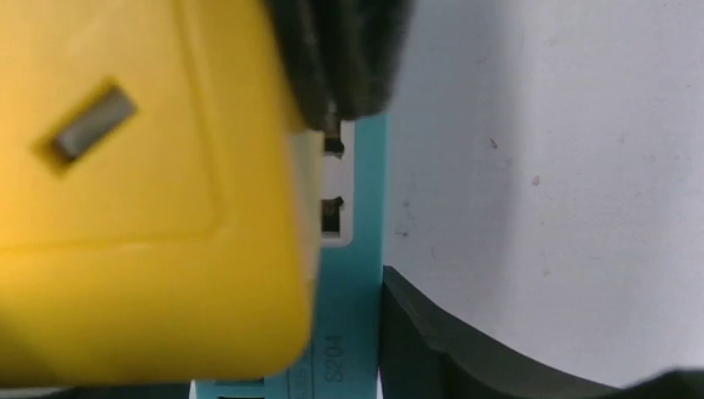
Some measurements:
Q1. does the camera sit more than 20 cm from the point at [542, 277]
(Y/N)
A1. N.

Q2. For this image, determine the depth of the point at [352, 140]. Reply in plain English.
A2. Relative to the camera, the point at [352, 140] sits at a depth of 11.5 cm.

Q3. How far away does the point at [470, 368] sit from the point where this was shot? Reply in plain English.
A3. The distance from the camera to the point at [470, 368] is 7.8 cm.

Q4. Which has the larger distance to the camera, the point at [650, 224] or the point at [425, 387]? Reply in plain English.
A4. Between the point at [650, 224] and the point at [425, 387], the object deeper in the scene is the point at [650, 224].

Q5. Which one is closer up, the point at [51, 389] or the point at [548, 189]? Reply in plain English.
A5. Comparing how far the point at [51, 389] and the point at [548, 189] are from the camera, the nearer is the point at [51, 389].

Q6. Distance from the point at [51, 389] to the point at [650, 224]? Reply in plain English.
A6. Between the point at [650, 224] and the point at [51, 389], the distance is 15.8 cm.

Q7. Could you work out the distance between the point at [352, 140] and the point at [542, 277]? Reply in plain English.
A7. The Euclidean distance from the point at [352, 140] to the point at [542, 277] measures 8.3 cm.

